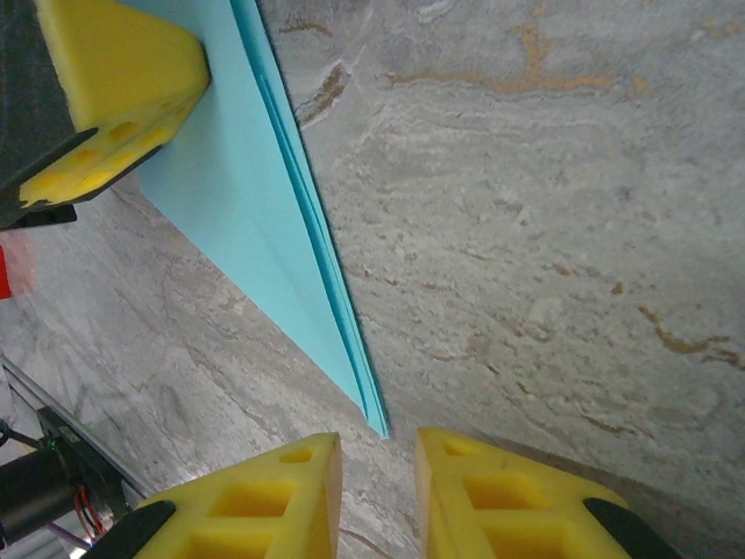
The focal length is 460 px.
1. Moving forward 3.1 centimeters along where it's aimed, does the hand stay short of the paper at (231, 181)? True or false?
True
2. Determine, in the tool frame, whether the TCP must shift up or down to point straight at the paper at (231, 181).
Up
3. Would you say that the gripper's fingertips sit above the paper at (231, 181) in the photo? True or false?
False
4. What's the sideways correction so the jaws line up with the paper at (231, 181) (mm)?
45 millimeters to the left
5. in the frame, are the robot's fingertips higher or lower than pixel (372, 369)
Lower
